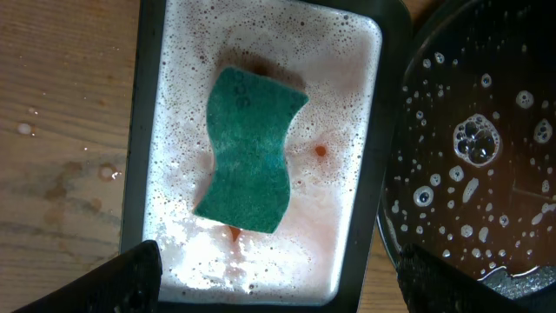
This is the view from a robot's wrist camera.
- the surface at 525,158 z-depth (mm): 281
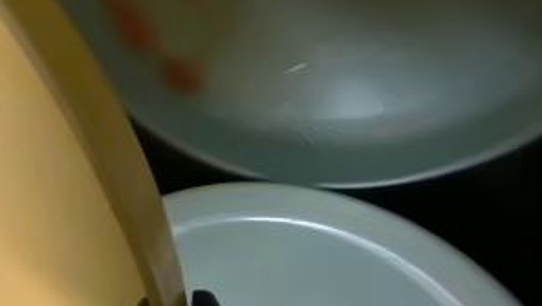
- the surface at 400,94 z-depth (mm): 195
